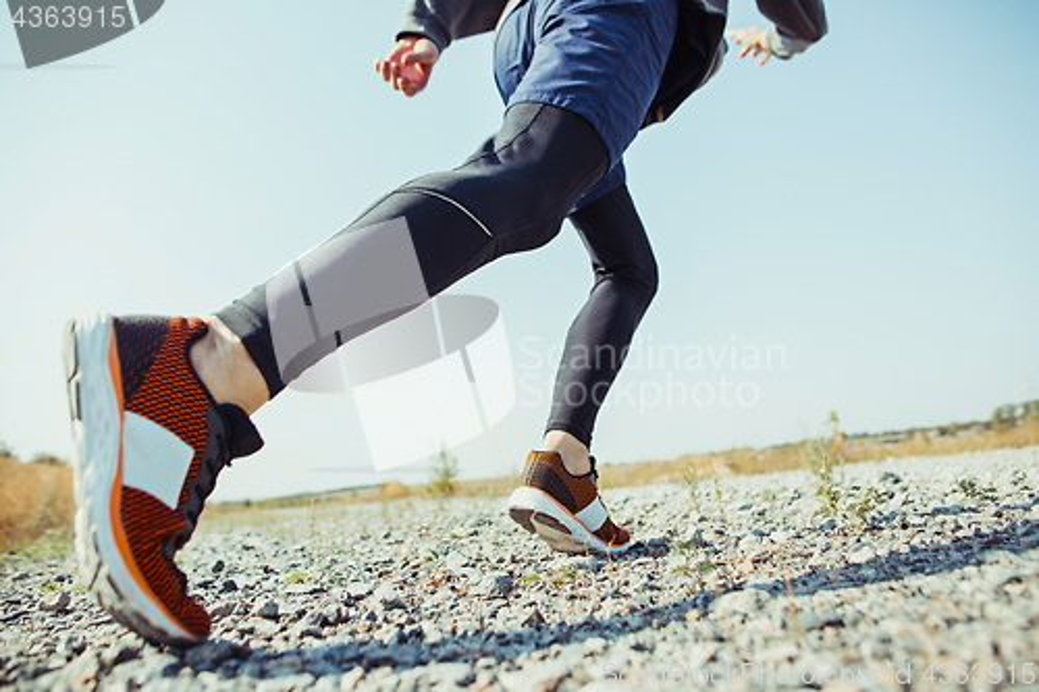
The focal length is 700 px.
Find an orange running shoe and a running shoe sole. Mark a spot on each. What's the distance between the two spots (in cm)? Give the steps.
Orange running shoe: pixel (144, 464), depth ≈ 59.7 cm
Running shoe sole: pixel (107, 485), depth ≈ 57.0 cm
Offset in the image plane ≈ 2.0 cm
Depth offset = 59.7 − 57.0 = 2.7 cm
Total distance = √(offset in the image plane² + depth offset²) = √(2.0² + 2.7²) = 3.4 cm
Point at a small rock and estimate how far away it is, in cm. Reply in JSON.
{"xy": [740, 603], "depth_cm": 67.9}
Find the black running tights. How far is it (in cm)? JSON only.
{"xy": [483, 233], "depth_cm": 68.9}
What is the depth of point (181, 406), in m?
0.62
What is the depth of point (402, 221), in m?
0.66
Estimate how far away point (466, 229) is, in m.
0.68
